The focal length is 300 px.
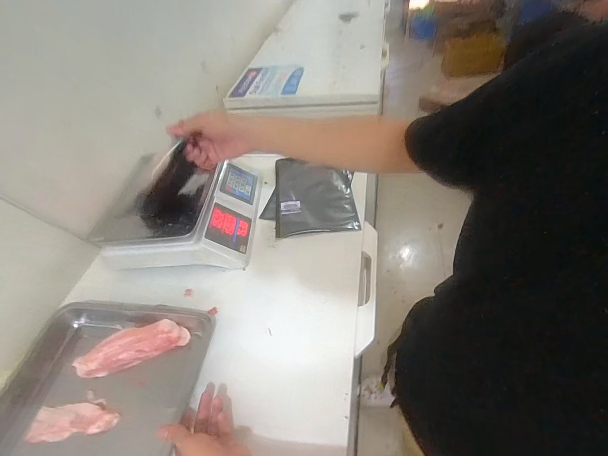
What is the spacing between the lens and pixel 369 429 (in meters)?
1.244

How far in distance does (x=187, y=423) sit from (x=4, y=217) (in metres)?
0.570

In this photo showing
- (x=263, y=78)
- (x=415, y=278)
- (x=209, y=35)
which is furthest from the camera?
(x=415, y=278)

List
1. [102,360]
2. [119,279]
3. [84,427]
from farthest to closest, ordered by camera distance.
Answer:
[119,279]
[102,360]
[84,427]

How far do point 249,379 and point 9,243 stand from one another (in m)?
0.582

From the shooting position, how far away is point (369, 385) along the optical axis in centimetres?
134.0

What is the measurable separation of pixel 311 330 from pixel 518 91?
47.4 cm

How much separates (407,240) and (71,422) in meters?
1.828

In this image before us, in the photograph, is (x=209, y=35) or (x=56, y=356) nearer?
(x=56, y=356)

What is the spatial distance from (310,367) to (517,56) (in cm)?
120.1

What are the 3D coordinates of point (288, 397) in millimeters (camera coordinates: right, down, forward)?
(-26, 281, 494)

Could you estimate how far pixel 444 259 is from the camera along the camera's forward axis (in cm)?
174.0

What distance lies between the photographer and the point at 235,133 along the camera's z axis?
1.591ft

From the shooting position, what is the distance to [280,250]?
2.273 feet

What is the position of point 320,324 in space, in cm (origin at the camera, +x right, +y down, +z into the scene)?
(3.1, 18.4, 57.0)

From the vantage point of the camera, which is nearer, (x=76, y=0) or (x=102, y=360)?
(x=102, y=360)

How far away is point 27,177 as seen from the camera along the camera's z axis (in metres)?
0.694

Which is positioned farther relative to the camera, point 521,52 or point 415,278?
point 415,278

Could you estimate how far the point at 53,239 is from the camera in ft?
2.254

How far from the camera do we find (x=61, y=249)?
695 millimetres

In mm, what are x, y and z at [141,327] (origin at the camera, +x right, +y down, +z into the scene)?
(-311, 191, 572)

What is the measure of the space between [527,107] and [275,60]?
151.5cm

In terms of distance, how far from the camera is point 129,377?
533 mm
